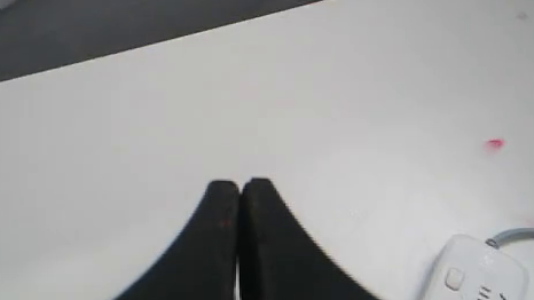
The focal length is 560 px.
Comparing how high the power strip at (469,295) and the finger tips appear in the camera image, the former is lower.
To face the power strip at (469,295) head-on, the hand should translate 197 millimeters to the right and 263 millimeters down.
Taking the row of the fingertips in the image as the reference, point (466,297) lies below it.
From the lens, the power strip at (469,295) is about 488 millimeters away.
